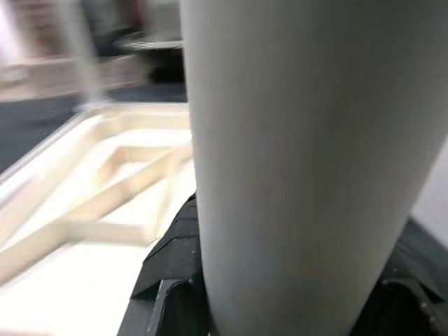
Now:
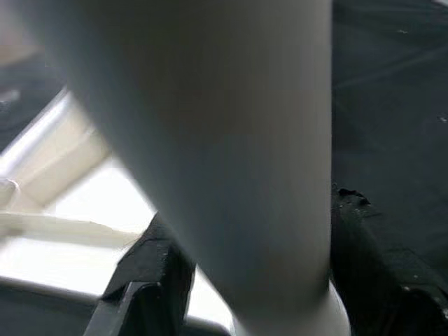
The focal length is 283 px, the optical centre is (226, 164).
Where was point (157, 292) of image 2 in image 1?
on the gripper
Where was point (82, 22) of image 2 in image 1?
out of view
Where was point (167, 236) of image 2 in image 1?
on the gripper
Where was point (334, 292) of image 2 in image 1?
out of view
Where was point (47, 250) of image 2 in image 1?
out of view
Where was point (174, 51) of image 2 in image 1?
out of view
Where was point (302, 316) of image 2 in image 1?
out of view
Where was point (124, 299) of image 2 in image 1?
on the gripper
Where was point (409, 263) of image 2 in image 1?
on the gripper
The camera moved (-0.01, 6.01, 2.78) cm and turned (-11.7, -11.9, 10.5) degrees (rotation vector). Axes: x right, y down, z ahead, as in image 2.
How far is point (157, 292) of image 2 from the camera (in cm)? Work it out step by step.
In image 1: it moves with the camera, so can't triangulate
Depth ≈ 5.9 cm
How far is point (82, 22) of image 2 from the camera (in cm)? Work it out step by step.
In image 1: out of view, so can't triangulate
Depth ≈ 4.8 cm
